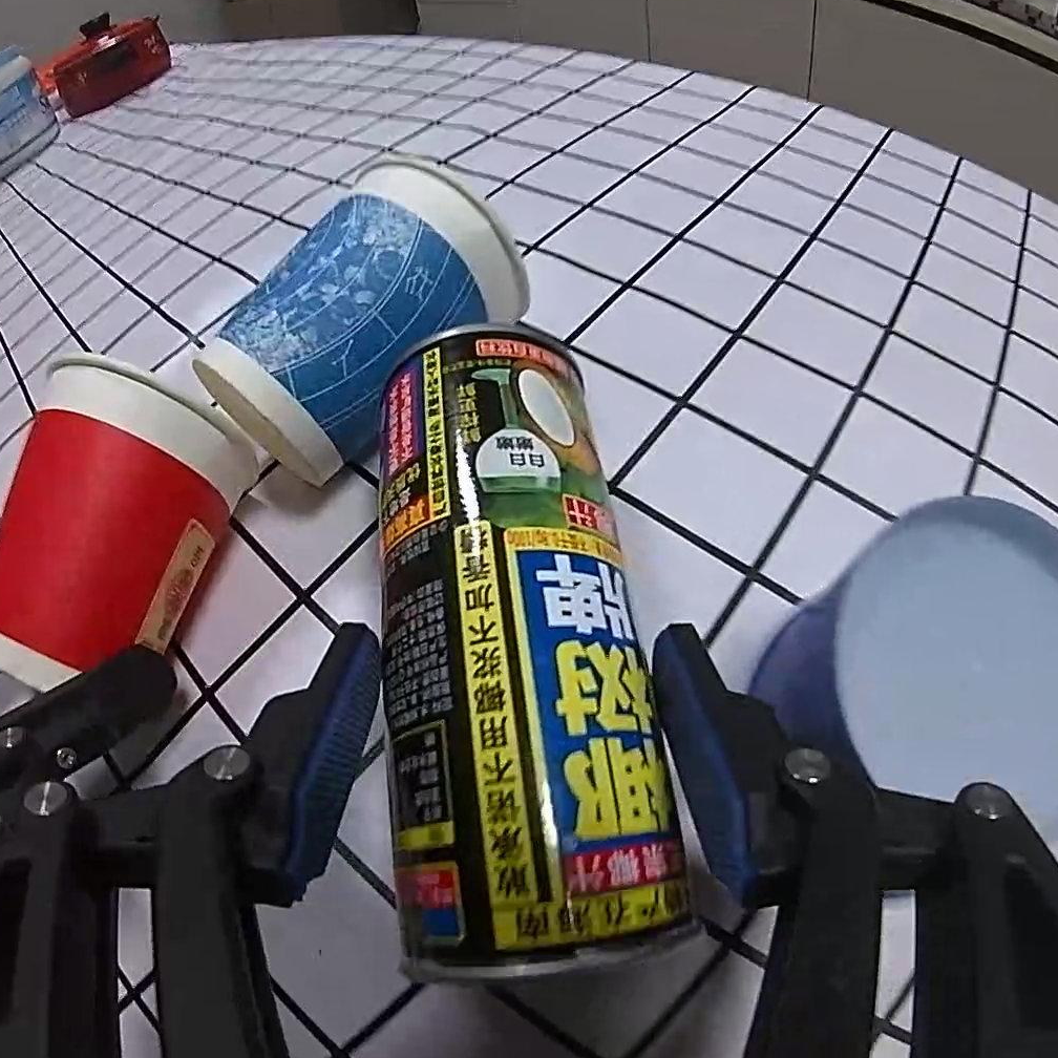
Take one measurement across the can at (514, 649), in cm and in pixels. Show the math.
Physical size ≈ 4.6 cm
Endpoints: (382, 668), (638, 633)
Size in the image = √((638 − 382)² + (668 − 633)²) = 258 px
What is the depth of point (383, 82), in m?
0.408
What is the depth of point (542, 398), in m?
0.135
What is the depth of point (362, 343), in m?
0.160
